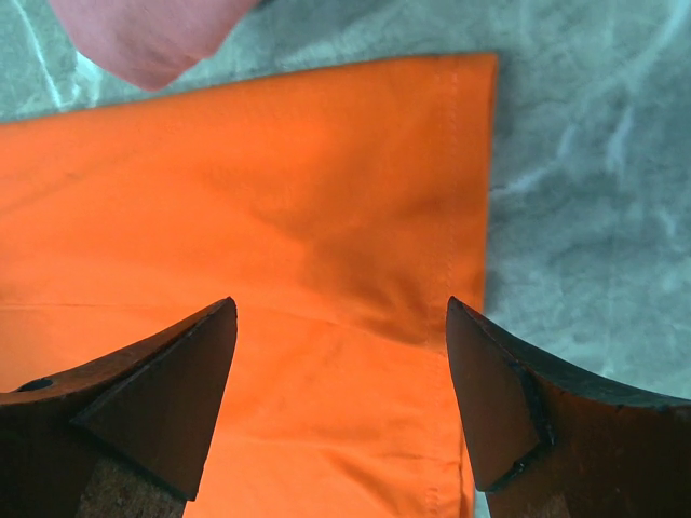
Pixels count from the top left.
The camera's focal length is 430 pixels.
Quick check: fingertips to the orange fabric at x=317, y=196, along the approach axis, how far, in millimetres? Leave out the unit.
51
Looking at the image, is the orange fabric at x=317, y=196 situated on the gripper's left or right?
left
